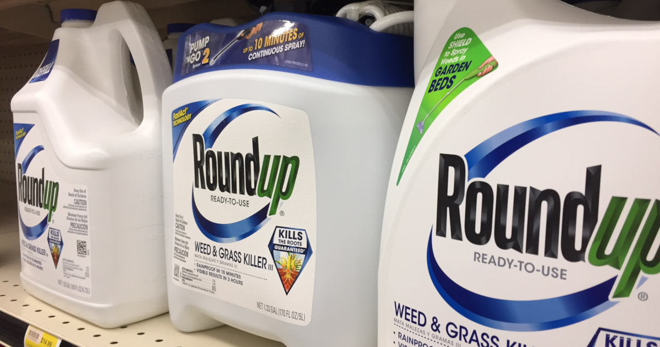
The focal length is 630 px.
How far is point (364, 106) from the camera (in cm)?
41.7
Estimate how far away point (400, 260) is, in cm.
38.8
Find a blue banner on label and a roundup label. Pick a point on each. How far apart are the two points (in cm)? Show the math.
Blue banner on label: pixel (249, 47), depth: about 43.9 cm
Roundup label: pixel (245, 206), depth: about 44.9 cm
Difference in the image plane: about 11.1 cm
Depth difference = 44.9 - 43.9 = 1.0 cm
Distance = sqrt(difference in the image plane^2 + depth difference^2) = sqrt(11.1^2 + 1.0^2) = 11.1 cm
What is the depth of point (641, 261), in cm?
31.3
